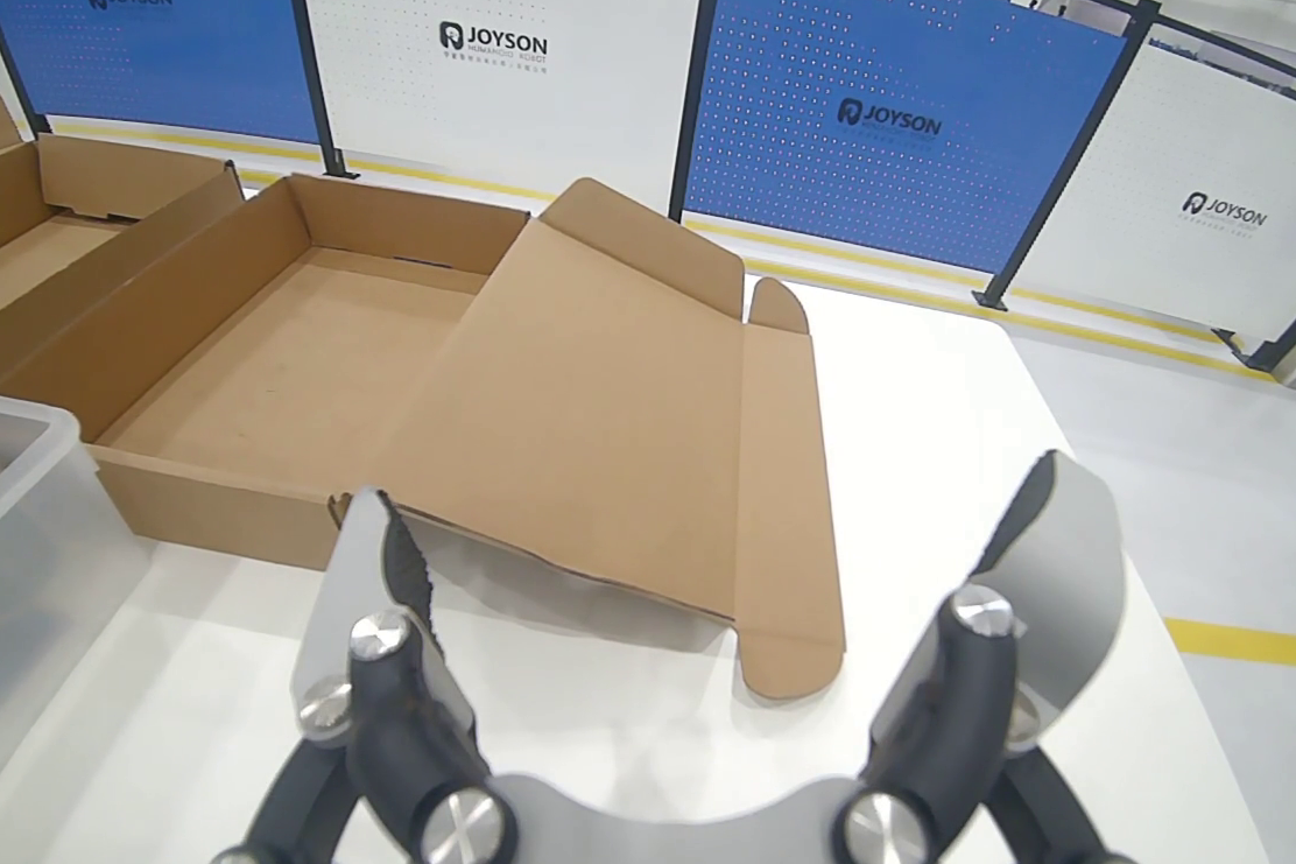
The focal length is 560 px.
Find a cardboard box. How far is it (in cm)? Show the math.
Pixel: (563, 387)
Edges: (111, 291), (826, 476)
Size in pixels = sqrt((826 - 111)**2 + (476 - 291)**2) = 739 px
Physical size ~ 48.1 cm
Distance = focal length * physical size / size in pixels = 560 * 48.1 / 739 = 36.4 cm
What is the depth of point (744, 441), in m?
0.406
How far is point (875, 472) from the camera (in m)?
0.411
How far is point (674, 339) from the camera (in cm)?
44.4
